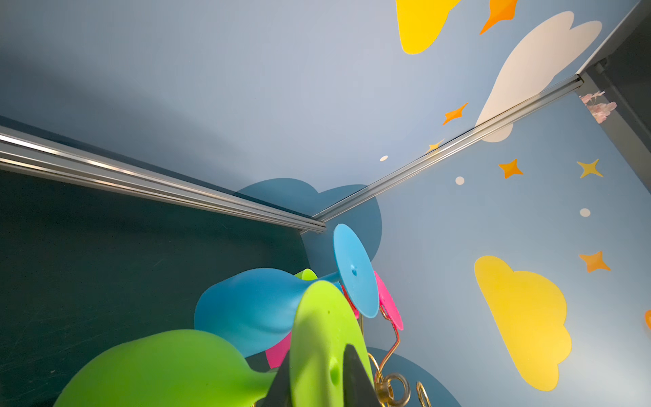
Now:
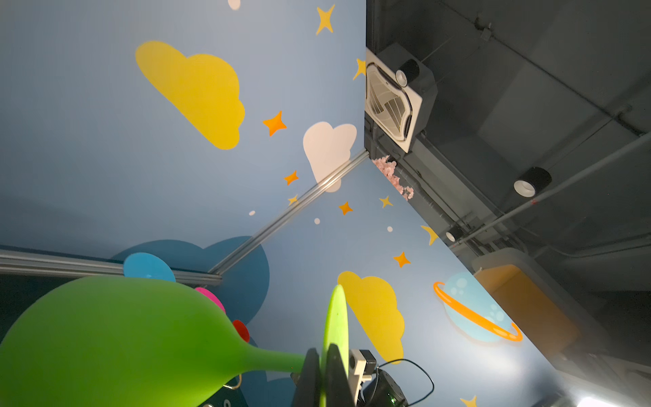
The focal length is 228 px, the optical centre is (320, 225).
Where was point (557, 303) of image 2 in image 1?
out of view
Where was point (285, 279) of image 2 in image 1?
[401, 245]
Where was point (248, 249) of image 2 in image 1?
[360, 200]
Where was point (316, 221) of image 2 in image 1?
[459, 180]
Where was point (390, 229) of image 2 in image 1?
[585, 213]
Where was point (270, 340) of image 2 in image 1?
hidden
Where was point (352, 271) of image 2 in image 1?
[500, 258]
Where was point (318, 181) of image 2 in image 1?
[478, 124]
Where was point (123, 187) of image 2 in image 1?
[273, 105]
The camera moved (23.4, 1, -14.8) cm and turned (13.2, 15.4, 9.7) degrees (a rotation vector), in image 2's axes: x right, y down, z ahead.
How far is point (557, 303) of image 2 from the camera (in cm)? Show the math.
Match in image 1: out of view, so can't triangulate
Depth by eye ≈ 220.9 cm
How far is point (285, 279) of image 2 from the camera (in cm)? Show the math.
Match in image 1: (401, 245)
Lens distortion: small
With the camera's turn undone = (401, 245) rotated by (-13.2, -15.4, -9.7) degrees = (345, 288)
Parallax in x = 345 - 285 = 60 px
Pixels from centre = 345 - 320 = 25 px
Depth = (focal length · move right - pixels from centre · move ahead) / parallax = (228 · 23.4 - 25 · (-14.8)) / 60 = (5335.2 - (-370)) / 60 = 5705.2 / 60 = 95.1 cm
